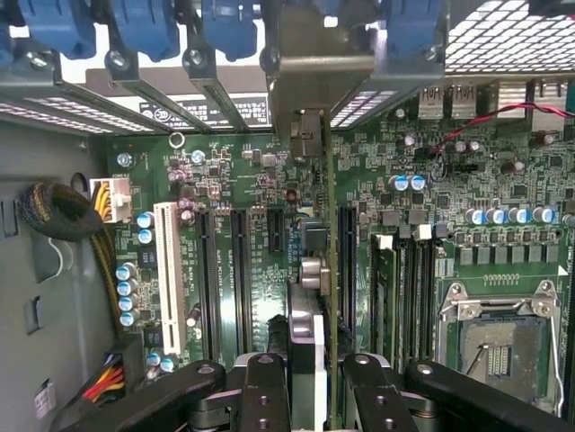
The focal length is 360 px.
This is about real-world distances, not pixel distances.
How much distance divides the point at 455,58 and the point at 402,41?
71 mm

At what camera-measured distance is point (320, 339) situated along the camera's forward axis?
11.5 cm

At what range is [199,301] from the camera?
0.685 feet

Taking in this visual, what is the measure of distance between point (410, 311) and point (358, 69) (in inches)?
6.36

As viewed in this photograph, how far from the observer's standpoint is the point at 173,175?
0.624ft

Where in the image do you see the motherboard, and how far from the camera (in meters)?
[225,179], 0.202 meters

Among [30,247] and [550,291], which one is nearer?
[30,247]

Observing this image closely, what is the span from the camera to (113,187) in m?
0.181

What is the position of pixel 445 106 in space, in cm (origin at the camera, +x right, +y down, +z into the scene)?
(8.5, -6.1, 18.8)

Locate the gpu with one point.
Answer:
[317, 270]

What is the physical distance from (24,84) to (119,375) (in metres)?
0.156

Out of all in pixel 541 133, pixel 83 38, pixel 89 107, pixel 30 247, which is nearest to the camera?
pixel 83 38

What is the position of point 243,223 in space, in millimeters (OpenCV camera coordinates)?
(-24, 2, 202)

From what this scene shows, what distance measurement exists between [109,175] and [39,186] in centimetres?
5.6

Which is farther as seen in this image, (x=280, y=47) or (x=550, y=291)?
(x=550, y=291)

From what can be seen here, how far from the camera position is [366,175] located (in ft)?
0.669

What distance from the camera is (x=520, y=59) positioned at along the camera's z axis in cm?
14.4

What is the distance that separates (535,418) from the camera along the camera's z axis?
0.255 ft

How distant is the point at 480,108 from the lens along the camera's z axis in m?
0.186
